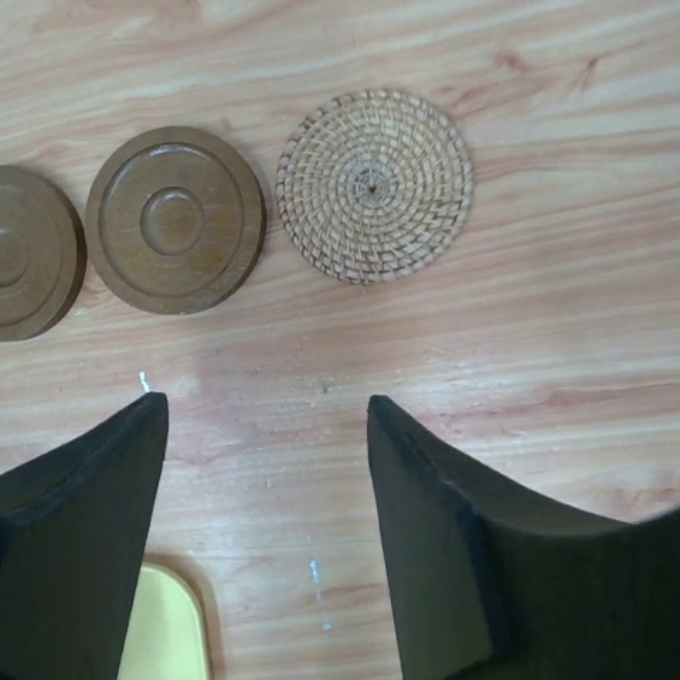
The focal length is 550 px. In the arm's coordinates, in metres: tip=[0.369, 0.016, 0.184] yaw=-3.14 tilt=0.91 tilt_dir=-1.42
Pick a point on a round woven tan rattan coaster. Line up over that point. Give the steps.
Round woven tan rattan coaster: at (376, 169)
Where the gripper would land: (331, 380)
Error right in the image ≈ 0.025 m
Error up in the image ≈ 0.118 m
Image right, in the arm's axes = (cos(yaw), sin(yaw)) = (cos(-3.14), sin(-3.14)) = (-1.000, -0.002)
Image up, in the arm's axes = (-sin(yaw), cos(yaw)) = (0.002, -1.000)
Move = error right * image right + error up * image up = 0.025 * (-1.000, -0.002) + 0.118 * (0.002, -1.000) = (-0.025, -0.118) m
Target = tip + move = (0.369, 0.016) + (-0.025, -0.118) = (0.344, -0.102) m
Distance to move = sqrt((-0.025)^2 + (-0.118)^2) = 0.121 m
Lined up to begin with (within 0.02 m)? 0.121 >= 0.02, so no
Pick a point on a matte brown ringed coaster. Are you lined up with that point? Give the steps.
Matte brown ringed coaster: at (174, 211)
Where the gripper would land: (331, 380)
Error right in the image ≈ -0.091 m
Error up in the image ≈ 0.098 m
Image right, in the arm's axes = (cos(yaw), sin(yaw)) = (cos(-3.14), sin(-3.14)) = (-1.000, -0.002)
Image up, in the arm's axes = (-sin(yaw), cos(yaw)) = (0.002, -1.000)
Move = error right * image right + error up * image up = -0.091 * (-1.000, -0.002) + 0.098 * (0.002, -1.000) = (0.091, -0.098) m
Target = tip + move = (0.369, 0.016) + (0.091, -0.098) = (0.460, -0.082) m
Distance to move = sqrt(0.091^2 + (-0.098)^2) = 0.134 m
Lined up (within 0.02 m)? 0.134 >= 0.02, so no
